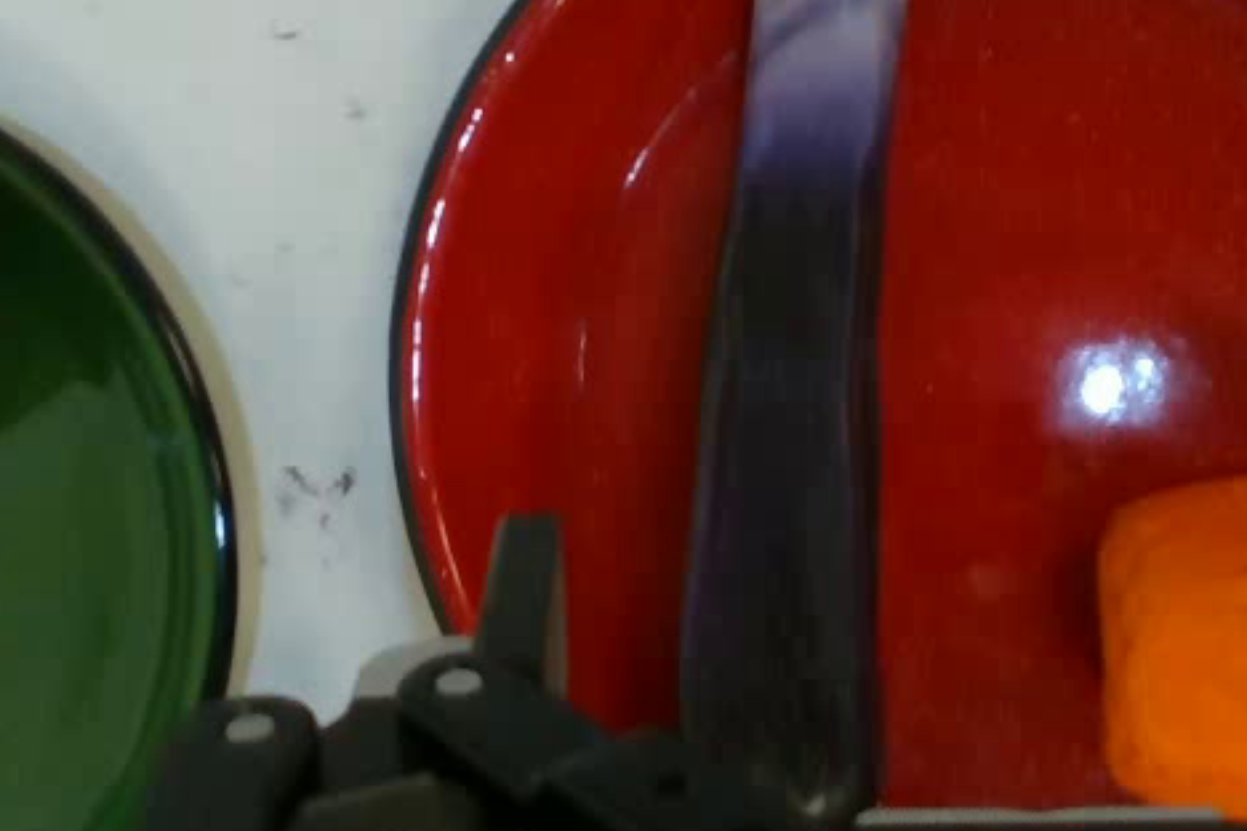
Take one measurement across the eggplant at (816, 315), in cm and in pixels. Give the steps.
Actual size ~ 3.2 cm
Opposite edges: (713, 312), (875, 317)
Size in the image = sqrt((875 - 713)**2 + (317 - 312)**2) = 162 px
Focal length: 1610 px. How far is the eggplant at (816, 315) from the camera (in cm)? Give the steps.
Distance = focal length * actual size / size in the image = 1610 * 3.2 / 162 = 31.8 cm
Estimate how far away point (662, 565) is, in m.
0.346
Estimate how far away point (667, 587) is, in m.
0.346
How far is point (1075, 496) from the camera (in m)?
0.332
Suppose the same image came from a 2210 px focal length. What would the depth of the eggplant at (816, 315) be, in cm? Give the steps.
Distance = focal length * actual size / size in the image = 2210 * 3.2 / 162 = 43.7 cm
